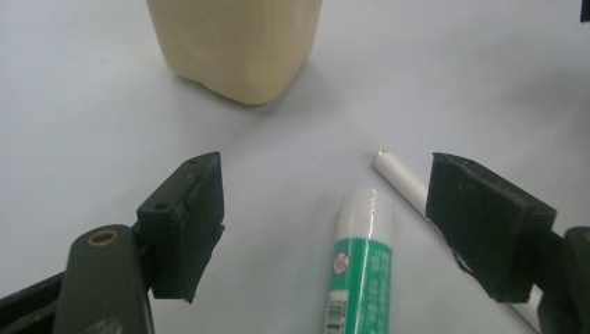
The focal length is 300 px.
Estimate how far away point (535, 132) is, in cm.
21.1
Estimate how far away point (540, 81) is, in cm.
24.5
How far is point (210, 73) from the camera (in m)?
0.171
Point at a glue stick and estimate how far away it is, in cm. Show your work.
Position in the image: (361, 267)
Edges: (332, 261), (391, 263)
Apparent size = sqrt((391 - 332)**2 + (263 - 261)**2) = 59 px
True size ~ 2.4 cm
Distance = focal length * true size / apparent size = 300 * 2.4 / 59 = 12.2 cm
